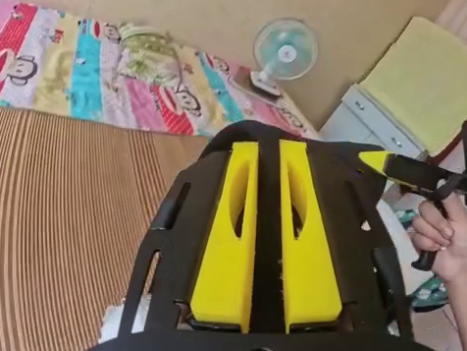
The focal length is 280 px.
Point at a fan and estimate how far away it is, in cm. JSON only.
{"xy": [285, 50], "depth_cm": 160.3}
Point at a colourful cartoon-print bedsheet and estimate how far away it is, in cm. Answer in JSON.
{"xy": [163, 89], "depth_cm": 115.4}
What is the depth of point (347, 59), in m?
2.372
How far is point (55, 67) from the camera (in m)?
0.808
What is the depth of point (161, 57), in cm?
125.1
